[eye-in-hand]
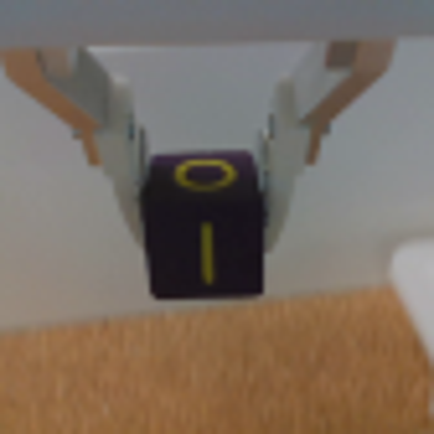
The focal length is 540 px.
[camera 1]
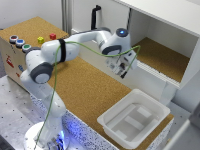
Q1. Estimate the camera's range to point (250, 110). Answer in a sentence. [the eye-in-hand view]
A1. As far as I can tell, point (250, 110) is 364 mm from the camera.

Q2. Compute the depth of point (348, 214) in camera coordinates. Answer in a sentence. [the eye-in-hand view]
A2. Seen from the camera, point (348, 214) lies at a depth of 413 mm.

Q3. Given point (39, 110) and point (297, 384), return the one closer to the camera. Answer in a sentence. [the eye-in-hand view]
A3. Out of point (39, 110) and point (297, 384), closest to the camera is point (39, 110).

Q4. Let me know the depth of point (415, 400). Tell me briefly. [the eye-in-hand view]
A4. Point (415, 400) appears at a camera distance of 382 mm.

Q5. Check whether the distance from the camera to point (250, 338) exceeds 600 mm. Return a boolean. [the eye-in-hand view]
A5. false

